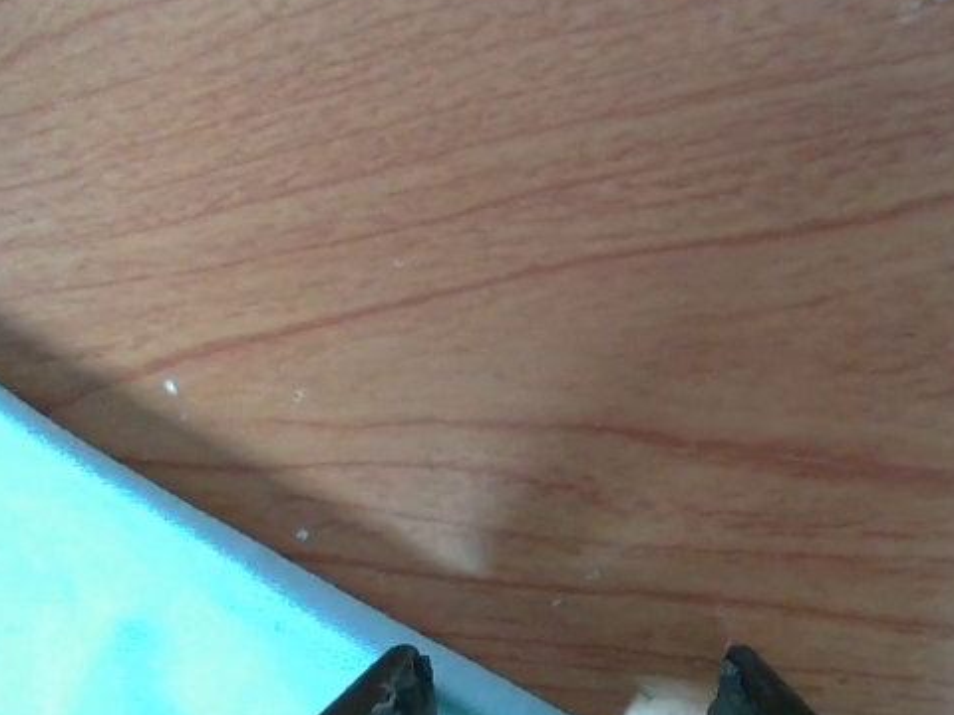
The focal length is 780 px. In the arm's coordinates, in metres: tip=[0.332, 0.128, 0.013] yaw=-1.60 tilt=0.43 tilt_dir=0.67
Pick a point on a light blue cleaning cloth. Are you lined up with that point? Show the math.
Light blue cleaning cloth: pixel (138, 648)
Going straight down, the gripper lands at: (585, 654)
Gap right in the image ≈ -0.071 m
Gap up in the image ≈ -0.008 m
Image right, in the arm's axes = (cos(yaw), sin(yaw)) = (cos(-1.60), sin(-1.60)) = (-0.029, -1.000)
Image up, in the arm's axes = (-sin(yaw), cos(yaw)) = (1.000, -0.029)
Move = gap right × image right + gap up × image up = -0.071 × (-0.029, -1.000) + (-0.008) × (1.000, -0.029) = (-0.006, 0.071) m
Target = tip + move = (0.332, 0.128) + (-0.006, 0.071) = (0.326, 0.199) m
Distance to move = √((-0.006)² + 0.071²) = 0.071 m
Lined up (within 0.02 m)? 0.071 ≥ 0.02, so no
